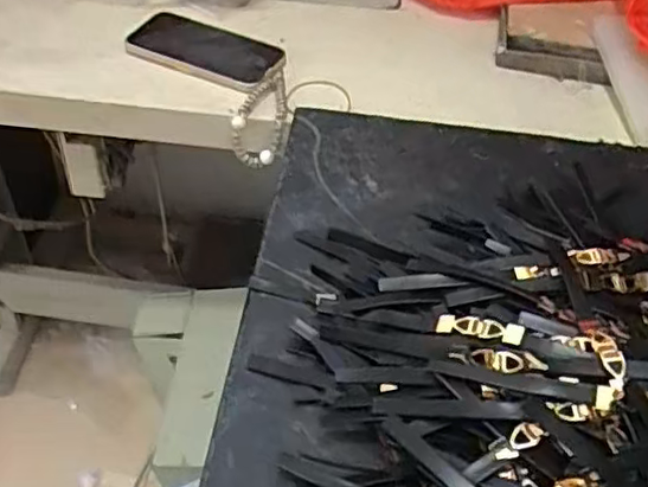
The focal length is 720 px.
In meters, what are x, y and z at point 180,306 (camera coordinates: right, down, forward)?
(-0.220, 0.096, 1.094)

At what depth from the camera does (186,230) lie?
1.551 meters

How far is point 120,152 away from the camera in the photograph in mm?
771

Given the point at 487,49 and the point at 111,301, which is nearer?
the point at 487,49

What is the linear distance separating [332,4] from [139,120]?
0.308 m

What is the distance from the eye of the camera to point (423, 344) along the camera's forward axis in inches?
17.05

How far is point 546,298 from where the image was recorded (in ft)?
1.442

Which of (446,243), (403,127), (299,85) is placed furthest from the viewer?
(299,85)

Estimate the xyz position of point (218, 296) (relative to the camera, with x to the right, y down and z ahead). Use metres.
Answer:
(-0.161, 0.081, 1.090)

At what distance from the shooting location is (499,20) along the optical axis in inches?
30.82

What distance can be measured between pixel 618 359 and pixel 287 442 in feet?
0.620

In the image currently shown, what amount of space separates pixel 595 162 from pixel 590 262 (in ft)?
0.561

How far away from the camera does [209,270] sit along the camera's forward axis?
1539 millimetres

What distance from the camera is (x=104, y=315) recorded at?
1.201 metres

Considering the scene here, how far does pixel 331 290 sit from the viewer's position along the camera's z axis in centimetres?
49.4

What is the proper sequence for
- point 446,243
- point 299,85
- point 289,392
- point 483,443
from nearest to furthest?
point 483,443
point 289,392
point 446,243
point 299,85

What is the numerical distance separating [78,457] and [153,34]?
0.785m

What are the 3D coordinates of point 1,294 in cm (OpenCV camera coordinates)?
(-55.0, 8.7, 120.2)

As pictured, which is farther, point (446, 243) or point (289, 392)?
point (446, 243)

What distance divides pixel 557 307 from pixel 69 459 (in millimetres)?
1043

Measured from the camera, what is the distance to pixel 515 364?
1.330ft

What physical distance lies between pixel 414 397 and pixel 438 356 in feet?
0.095

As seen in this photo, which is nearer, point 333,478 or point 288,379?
point 333,478
